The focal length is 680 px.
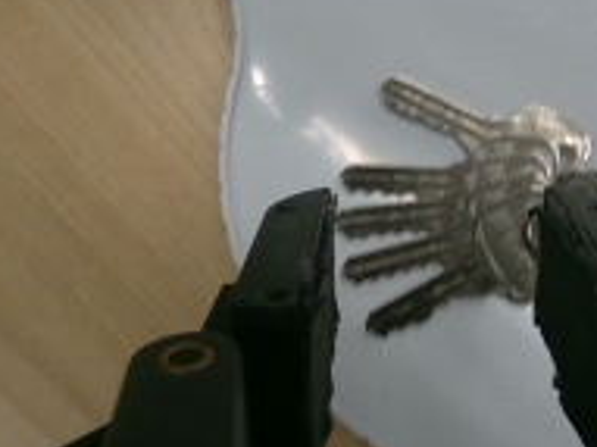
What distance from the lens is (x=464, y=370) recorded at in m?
0.152

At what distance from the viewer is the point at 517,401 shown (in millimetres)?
149

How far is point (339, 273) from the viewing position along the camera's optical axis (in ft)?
0.533

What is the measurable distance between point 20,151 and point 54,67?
0.084 feet

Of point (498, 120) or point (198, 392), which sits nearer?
point (198, 392)

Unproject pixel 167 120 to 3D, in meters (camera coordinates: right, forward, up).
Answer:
(-0.035, 0.189, 0.028)

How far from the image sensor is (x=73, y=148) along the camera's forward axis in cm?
19.1

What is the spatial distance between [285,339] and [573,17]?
5.31 inches

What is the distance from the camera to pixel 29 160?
19.2 cm

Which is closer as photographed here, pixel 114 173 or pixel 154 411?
pixel 154 411

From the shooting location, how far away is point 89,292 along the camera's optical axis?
182 millimetres

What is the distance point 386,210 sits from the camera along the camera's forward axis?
0.164 metres

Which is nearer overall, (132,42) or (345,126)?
(345,126)

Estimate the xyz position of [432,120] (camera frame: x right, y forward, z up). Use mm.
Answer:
(34, 167, 26)

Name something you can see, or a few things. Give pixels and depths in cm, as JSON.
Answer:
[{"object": "fanned silver keys", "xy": [454, 207], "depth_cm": 16.1}]

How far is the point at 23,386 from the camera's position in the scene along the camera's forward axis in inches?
7.07

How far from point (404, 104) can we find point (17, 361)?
0.384 ft

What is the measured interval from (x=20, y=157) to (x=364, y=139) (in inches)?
3.71
